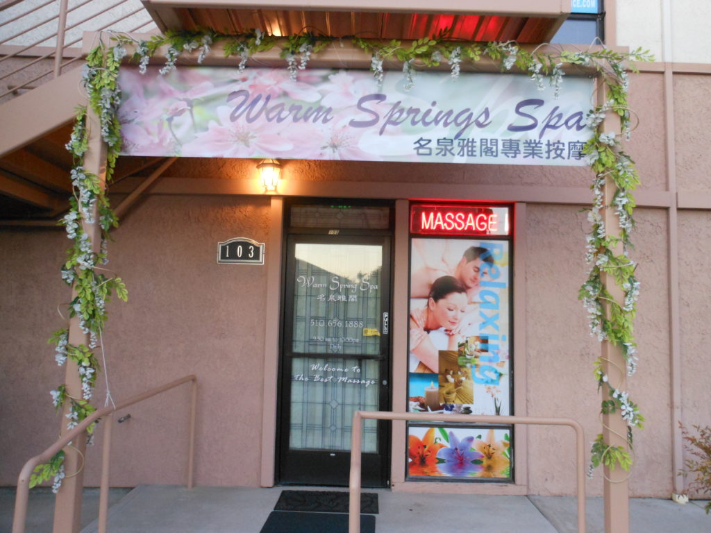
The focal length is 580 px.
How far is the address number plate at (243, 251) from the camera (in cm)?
494.8
